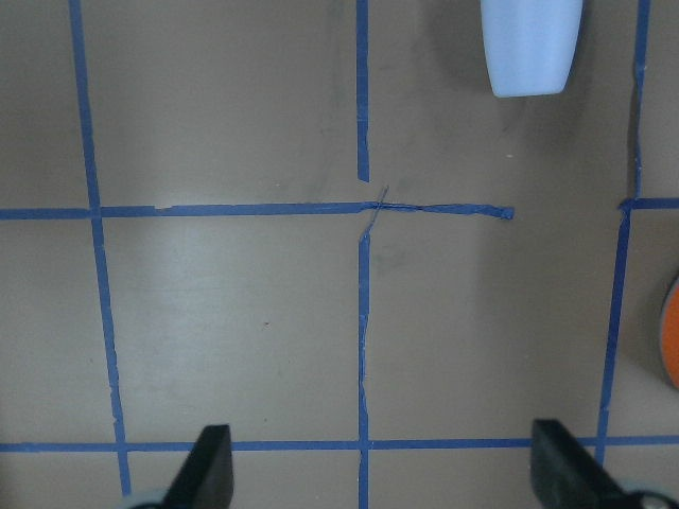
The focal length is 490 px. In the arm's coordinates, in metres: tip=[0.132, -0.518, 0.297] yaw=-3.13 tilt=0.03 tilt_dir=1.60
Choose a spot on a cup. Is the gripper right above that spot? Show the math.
Cup: pixel (532, 48)
Going straight down, the gripper lands at: (357, 273)
Offset right in the picture ≈ 0.131 m
Offset up in the picture ≈ 0.178 m
Picture right, in the arm's axes = (cos(yaw), sin(yaw)) = (cos(-3.13), sin(-3.13)) = (-1.000, -0.012)
Picture up, in the arm's axes = (-sin(yaw), cos(yaw)) = (0.012, -1.000)
Move = offset right · picture right + offset up · picture up = 0.131 · (-1.000, -0.012) + 0.178 · (0.012, -1.000) = (-0.129, -0.180) m
Target = tip + move = (0.132, -0.518) + (-0.129, -0.180) = (0.003, -0.698) m
Distance to move = √((-0.129)² + (-0.180)²) = 0.221 m
Lined up (within 0.02 m)? 0.221 ≥ 0.02, so no
